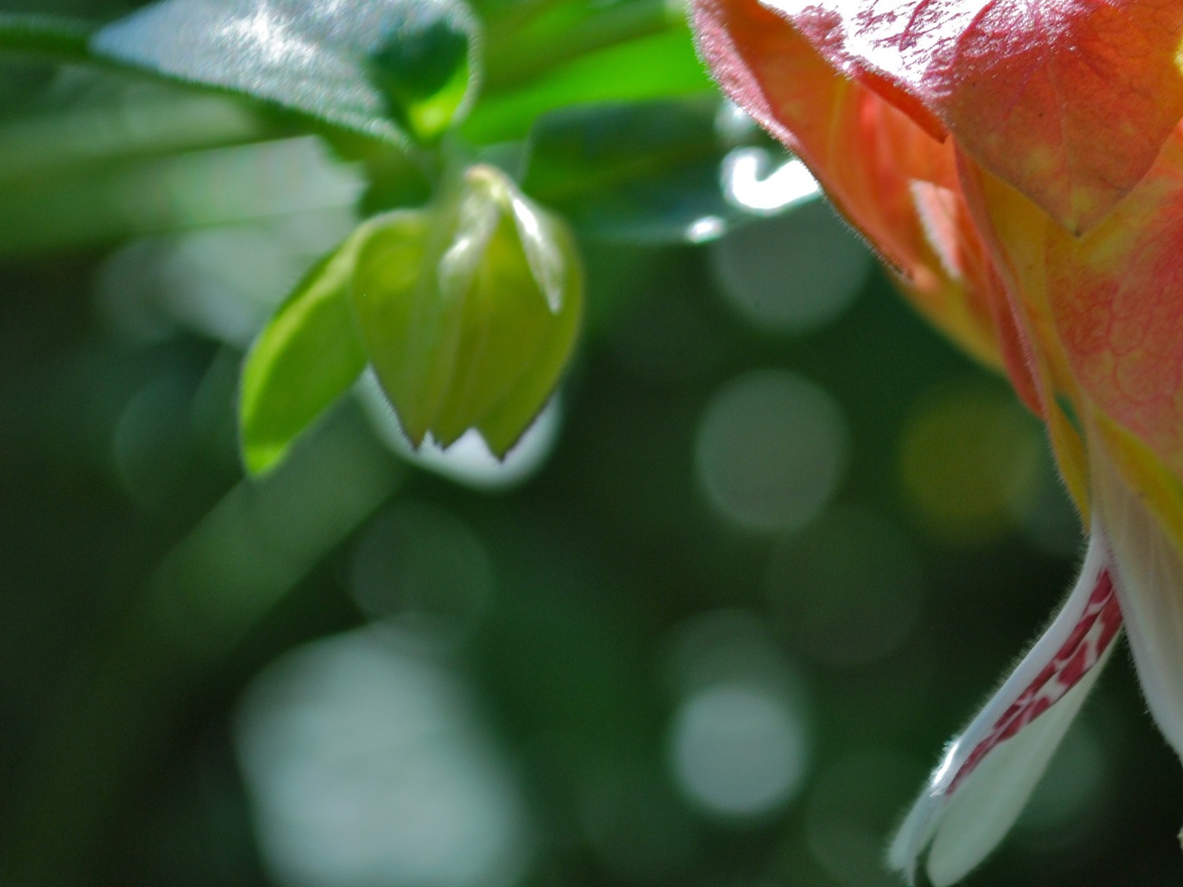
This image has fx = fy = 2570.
The distance of the drooping flower spike @ (1164, 342) from the green flower bud @ (469, 310) is about 4 cm.
Along the camera's viewing axis, the green leaf @ (317, 39) is 14 cm out.
From where the picture was taken, the small green leaflet @ (300, 360) is about 15 cm away.
The distance between the lens and the drooping flower spike @ (1164, 342) is 12 cm.
Compared with point (1030, 93), point (652, 190) is farther from the lens by 5 cm.
